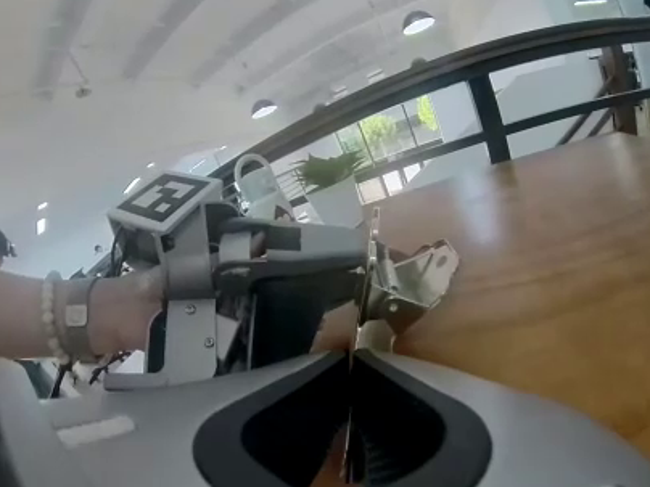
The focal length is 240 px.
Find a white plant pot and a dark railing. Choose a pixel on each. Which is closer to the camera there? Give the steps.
White plant pot: pixel (338, 206), depth ≈ 45.0 cm
Dark railing: pixel (472, 66), depth ≈ 51.6 cm
Depths: 45.0 < 51.6
Closer: white plant pot
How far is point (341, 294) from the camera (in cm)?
17.3
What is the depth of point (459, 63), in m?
0.518
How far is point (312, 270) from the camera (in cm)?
15.3
